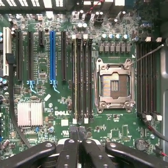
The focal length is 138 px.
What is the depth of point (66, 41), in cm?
25.8
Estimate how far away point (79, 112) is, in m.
0.26
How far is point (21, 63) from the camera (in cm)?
25.2
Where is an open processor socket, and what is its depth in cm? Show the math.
Pixel: (113, 85)
Endpoints: (113, 63), (115, 108)
Size in pixels = sqrt((115 - 113)^2 + (108 - 63)^2) = 45 px
Real size: about 8.4 cm
Depth = focal length * real size / size in pixels = 138 * 8.4 / 45 = 25.8 cm
